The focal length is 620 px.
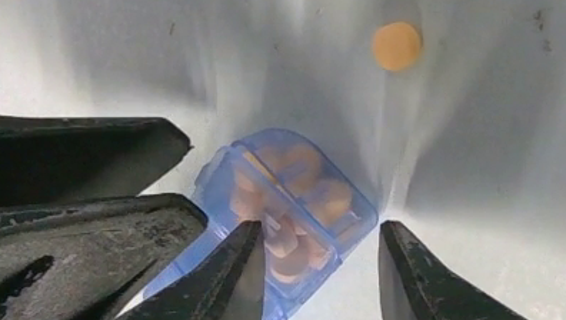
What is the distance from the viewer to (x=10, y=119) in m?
0.173

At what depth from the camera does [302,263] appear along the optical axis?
0.503 ft

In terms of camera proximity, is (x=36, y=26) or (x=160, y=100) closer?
(x=160, y=100)

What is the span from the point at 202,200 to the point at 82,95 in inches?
3.44

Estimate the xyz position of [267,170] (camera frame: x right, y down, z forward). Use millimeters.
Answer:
(-3, 3, 151)

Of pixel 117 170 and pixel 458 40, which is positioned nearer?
pixel 458 40

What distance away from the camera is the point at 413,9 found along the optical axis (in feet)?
0.435

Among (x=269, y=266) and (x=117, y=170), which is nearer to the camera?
(x=269, y=266)

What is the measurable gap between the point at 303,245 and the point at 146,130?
0.057 m

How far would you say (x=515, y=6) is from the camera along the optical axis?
118 mm

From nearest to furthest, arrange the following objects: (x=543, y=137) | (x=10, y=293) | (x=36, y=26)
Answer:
(x=543, y=137), (x=10, y=293), (x=36, y=26)

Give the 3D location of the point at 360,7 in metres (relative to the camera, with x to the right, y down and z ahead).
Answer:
(0.018, -0.035, 0.141)

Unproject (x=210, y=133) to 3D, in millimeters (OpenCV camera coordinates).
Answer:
(-22, -8, 189)

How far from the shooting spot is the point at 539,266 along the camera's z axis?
13.3 cm

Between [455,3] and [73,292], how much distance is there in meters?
0.110

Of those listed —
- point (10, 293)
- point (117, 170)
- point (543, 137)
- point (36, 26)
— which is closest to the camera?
point (543, 137)

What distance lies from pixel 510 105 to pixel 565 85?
0.012 meters

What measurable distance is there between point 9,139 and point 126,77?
1.94 inches

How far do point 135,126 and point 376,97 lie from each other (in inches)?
2.72

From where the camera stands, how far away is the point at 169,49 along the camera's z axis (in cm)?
18.8

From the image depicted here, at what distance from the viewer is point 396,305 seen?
0.110 m

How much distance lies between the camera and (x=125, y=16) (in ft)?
0.643

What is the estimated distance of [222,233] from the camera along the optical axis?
0.535ft
